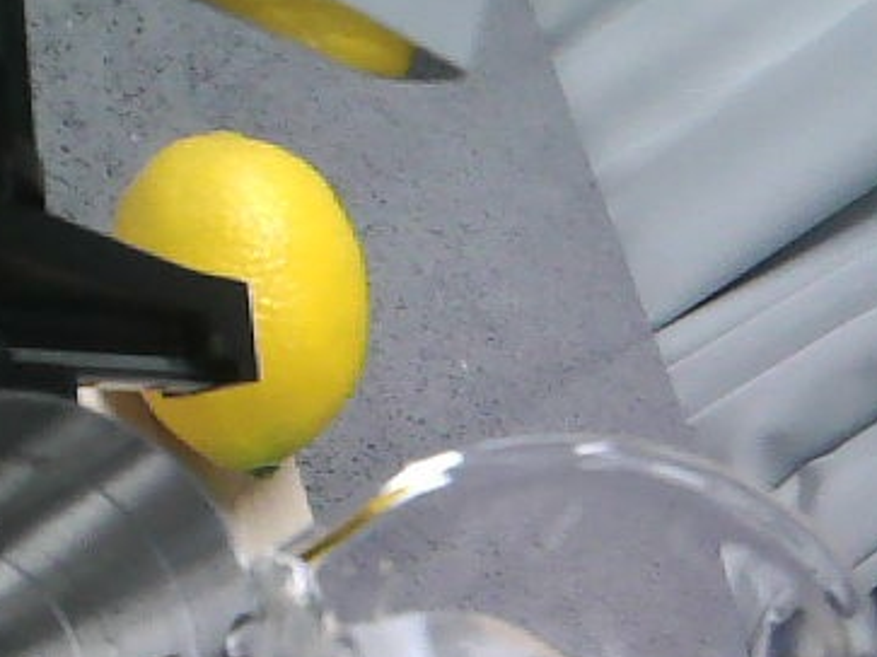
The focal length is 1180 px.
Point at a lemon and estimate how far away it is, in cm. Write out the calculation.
Location: (228, 204)
Endpoints: (217, 133), (282, 460)
Apparent size = √((282 − 217)² + (460 − 133)²) = 333 px
Physical size ≈ 8.2 cm
Depth = focal length × physical size / apparent size = 1180 × 8.2 / 333 = 29.1 cm
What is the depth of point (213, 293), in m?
0.194
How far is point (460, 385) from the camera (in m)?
0.477
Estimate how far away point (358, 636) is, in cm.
11.2
